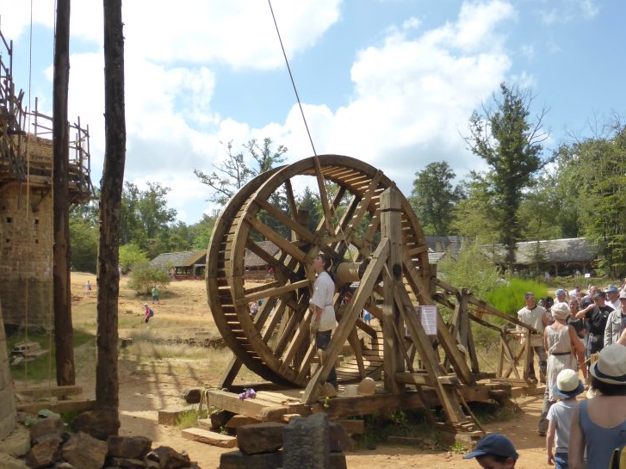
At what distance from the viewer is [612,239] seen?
33908 mm

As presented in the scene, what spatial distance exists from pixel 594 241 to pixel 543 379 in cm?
2657

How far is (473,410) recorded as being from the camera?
8.99 metres

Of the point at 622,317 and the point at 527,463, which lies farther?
the point at 622,317

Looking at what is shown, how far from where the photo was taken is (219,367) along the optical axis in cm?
1463

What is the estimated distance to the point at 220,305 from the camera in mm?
8480

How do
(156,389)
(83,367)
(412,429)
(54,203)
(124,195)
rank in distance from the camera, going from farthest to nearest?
(124,195) > (83,367) > (156,389) > (54,203) > (412,429)

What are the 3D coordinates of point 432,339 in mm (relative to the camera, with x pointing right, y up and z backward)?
(1585, -1391, -8829)

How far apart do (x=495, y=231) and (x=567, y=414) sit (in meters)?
33.0

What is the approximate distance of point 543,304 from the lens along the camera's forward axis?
14.2 meters

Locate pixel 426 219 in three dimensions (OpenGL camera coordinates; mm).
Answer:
(10649, 1370, -62484)

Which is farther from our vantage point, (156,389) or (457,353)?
(156,389)

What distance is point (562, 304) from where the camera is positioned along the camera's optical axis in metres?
7.56

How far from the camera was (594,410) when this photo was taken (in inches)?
115

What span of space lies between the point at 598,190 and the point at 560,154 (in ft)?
61.0

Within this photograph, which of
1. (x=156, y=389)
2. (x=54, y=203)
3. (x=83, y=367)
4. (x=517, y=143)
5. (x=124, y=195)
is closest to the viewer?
(x=54, y=203)

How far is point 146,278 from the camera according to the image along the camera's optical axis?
37.7 meters

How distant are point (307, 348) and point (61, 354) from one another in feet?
11.0

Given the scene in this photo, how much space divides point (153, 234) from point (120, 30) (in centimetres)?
6410

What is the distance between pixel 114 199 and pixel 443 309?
455 inches

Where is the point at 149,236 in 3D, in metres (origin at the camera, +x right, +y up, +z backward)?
(-16.80, -0.18, -69.69)

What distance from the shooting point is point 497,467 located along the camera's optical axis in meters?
2.75
